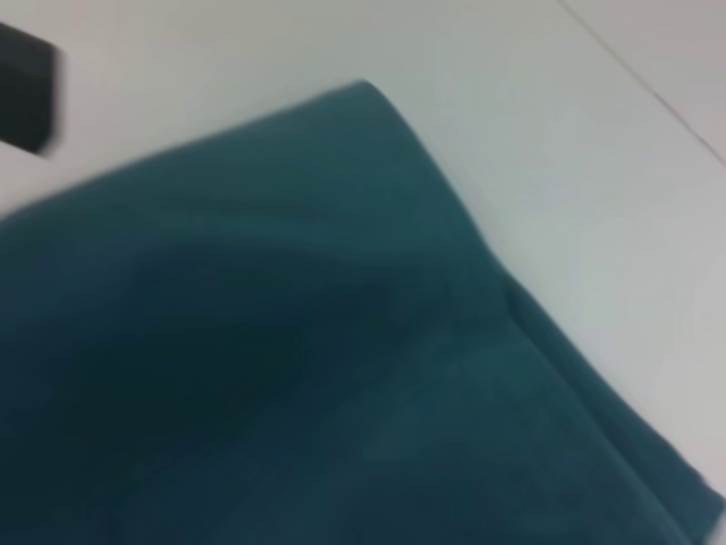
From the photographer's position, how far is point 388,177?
297mm

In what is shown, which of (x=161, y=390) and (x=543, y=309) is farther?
(x=543, y=309)

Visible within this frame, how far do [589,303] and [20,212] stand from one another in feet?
0.744

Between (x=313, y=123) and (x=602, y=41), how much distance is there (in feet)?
0.585

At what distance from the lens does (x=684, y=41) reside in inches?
15.38

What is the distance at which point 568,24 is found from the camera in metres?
0.375

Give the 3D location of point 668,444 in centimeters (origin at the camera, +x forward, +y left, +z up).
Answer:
(27.3, -11.8, -6.7)

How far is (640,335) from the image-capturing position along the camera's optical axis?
294mm

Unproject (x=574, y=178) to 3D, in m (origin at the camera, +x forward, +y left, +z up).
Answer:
(0.326, -0.097, 0.045)

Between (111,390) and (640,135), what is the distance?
0.274m

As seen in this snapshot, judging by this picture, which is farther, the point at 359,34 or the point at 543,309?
the point at 359,34

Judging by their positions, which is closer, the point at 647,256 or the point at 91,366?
the point at 91,366

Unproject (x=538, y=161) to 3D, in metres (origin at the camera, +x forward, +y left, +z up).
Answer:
(0.326, -0.080, 0.053)

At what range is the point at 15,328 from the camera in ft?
0.753

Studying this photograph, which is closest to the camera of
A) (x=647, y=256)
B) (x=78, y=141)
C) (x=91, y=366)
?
(x=91, y=366)

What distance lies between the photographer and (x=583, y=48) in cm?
36.9

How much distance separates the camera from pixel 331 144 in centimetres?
29.7

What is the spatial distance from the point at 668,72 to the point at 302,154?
0.217 m

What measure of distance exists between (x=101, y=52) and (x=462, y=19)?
0.582 feet

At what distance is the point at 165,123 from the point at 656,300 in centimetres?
22.4

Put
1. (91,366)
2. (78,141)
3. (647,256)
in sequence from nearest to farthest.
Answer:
(91,366), (78,141), (647,256)

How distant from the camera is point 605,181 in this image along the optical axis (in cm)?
33.0

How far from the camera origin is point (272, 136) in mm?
291
